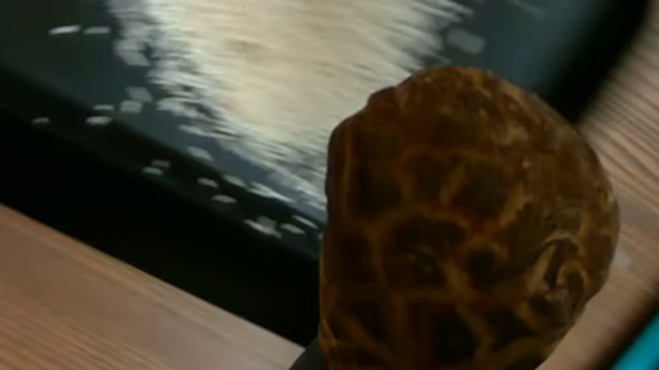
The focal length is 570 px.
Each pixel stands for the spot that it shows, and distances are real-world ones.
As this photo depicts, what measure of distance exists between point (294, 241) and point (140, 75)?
0.305ft

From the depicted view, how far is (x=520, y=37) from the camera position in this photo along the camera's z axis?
18.9cm

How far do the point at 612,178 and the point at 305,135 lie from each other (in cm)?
12.1

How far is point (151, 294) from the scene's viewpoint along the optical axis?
29.7 cm

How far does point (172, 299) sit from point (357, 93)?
150 millimetres

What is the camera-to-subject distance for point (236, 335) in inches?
11.69

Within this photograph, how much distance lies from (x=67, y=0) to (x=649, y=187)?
234 mm

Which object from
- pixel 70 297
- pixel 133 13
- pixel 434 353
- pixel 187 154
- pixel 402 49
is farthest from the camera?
pixel 70 297

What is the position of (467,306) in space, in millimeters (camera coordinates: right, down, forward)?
(15, 13, 62)

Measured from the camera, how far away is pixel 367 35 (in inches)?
7.94

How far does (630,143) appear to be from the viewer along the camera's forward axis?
0.199 m

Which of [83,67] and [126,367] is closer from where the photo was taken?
[83,67]

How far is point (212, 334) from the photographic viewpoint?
0.300 metres

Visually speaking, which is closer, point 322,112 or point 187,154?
point 322,112

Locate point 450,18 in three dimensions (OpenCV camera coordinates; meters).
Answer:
(0.042, -0.058, 0.192)

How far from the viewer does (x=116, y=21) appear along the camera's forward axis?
0.739 ft

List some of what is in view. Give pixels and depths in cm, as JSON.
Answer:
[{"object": "brown food chunk", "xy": [464, 236], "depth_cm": 6.2}, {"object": "rice", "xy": [268, 0], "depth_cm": 20.4}]

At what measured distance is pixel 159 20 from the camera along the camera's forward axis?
0.220 m
